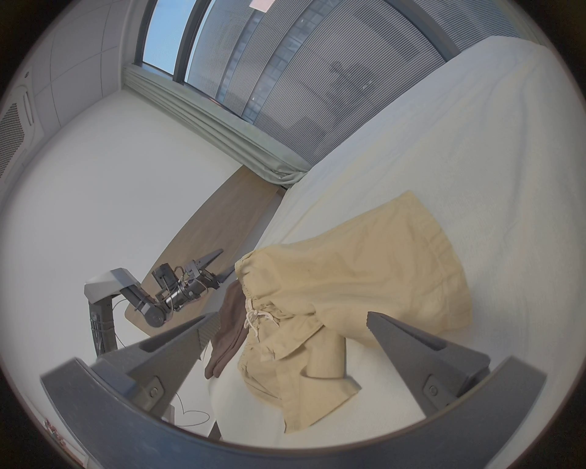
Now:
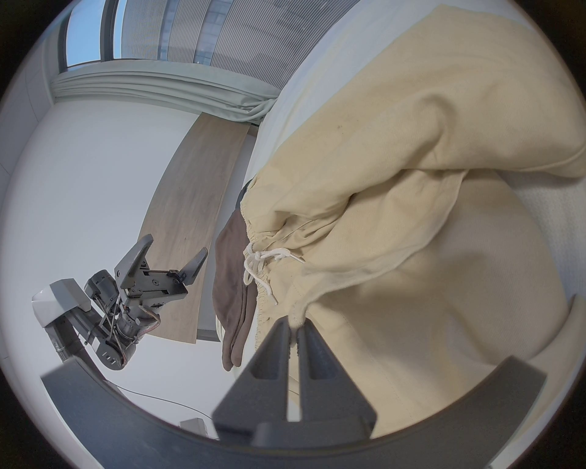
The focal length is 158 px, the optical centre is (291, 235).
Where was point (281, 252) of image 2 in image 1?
[269, 315]
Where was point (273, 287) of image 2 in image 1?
[259, 332]
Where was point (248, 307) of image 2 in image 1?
[240, 338]
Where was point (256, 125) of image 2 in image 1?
[284, 188]
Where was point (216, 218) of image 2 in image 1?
[230, 259]
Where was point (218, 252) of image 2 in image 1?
[227, 293]
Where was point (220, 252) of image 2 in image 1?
[229, 295]
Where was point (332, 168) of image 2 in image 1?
[289, 303]
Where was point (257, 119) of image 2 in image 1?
[286, 185]
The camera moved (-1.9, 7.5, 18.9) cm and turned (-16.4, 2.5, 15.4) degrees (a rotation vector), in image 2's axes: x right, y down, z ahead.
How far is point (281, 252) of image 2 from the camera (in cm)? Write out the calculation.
Same point in image 1: (269, 315)
Lens distortion: too large to triangulate
Estimated depth ≈ 19.4 cm
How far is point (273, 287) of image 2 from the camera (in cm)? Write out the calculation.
Same point in image 1: (259, 332)
Lens distortion: too large to triangulate
Estimated depth ≈ 18.8 cm
